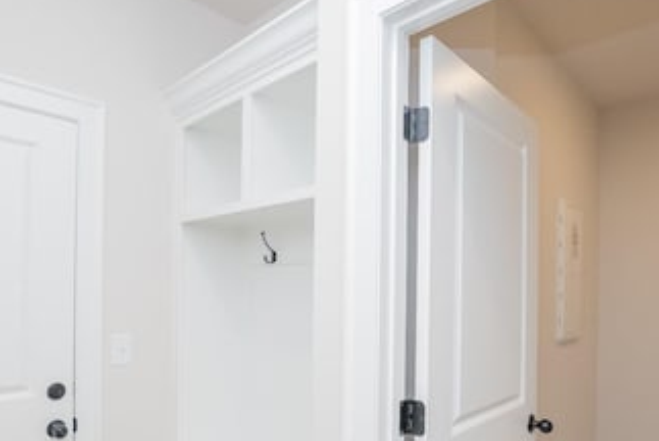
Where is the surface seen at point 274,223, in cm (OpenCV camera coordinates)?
(-25, 3, 215)

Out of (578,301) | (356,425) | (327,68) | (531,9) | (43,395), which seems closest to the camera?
(356,425)

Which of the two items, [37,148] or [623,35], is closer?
[37,148]

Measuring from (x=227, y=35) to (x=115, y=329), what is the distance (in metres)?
1.53

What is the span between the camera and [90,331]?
72.1 inches

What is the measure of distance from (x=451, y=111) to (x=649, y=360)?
115 inches

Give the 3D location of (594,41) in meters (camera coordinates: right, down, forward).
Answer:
(1.35, -0.88, 2.76)

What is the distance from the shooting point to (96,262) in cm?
189

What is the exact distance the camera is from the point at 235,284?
2.33 meters

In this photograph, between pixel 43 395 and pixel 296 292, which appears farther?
pixel 296 292

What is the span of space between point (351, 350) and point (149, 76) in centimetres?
163

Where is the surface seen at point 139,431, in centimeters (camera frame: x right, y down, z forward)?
(-82, 91, 193)

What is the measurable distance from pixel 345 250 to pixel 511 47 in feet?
5.34

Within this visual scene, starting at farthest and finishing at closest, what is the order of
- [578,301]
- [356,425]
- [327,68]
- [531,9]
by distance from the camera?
[578,301], [531,9], [327,68], [356,425]

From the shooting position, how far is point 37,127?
1.82 m

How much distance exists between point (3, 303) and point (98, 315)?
1.10 feet

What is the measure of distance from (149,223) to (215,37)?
3.27ft

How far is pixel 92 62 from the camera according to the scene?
6.64ft

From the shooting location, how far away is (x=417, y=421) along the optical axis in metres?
1.16

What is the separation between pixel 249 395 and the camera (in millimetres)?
2271

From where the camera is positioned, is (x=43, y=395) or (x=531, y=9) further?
(x=531, y=9)

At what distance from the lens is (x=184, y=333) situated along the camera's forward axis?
6.95 feet

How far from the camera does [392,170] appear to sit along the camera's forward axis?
1216mm
